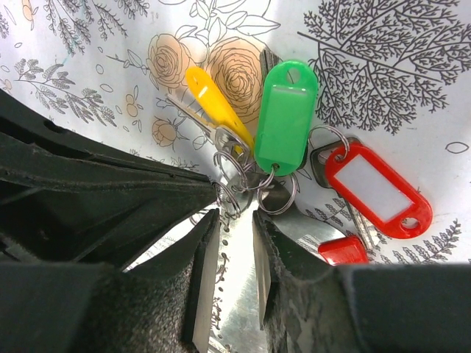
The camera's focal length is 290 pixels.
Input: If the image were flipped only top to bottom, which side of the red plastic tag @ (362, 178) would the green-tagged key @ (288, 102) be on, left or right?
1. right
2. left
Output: 2
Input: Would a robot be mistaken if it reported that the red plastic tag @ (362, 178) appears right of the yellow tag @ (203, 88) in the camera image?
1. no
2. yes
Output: 1
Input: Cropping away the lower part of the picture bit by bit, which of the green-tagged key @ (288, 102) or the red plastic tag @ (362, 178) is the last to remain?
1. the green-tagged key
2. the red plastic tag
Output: 1
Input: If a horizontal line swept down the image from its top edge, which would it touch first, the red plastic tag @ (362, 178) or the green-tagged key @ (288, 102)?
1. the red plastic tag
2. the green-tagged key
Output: 2
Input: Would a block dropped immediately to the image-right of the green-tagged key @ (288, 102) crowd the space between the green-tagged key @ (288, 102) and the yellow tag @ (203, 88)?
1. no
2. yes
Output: 1
